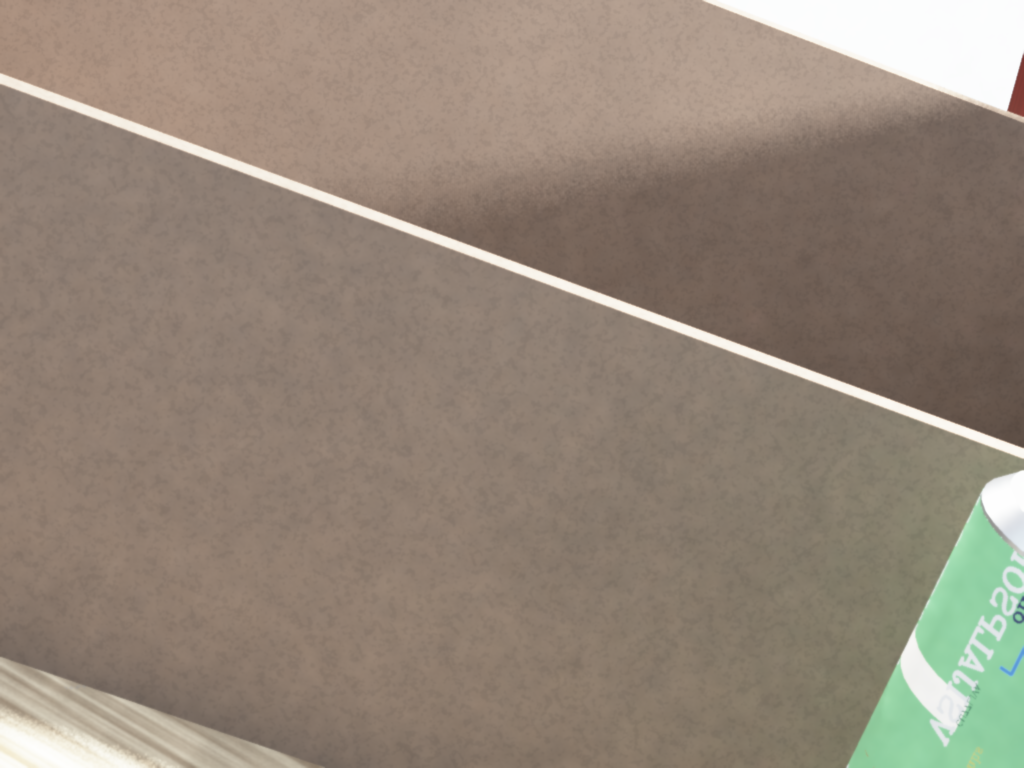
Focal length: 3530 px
The camera sees the spot at pixel (81, 83) at a depth of 37.7 in.
The camera sees the spot at pixel (612, 101) at a depth of 37.8 in.
The camera sees the spot at pixel (901, 466) at a depth of 28.5 in.
The camera sees the spot at pixel (914, 489) at a depth of 28.6 in.
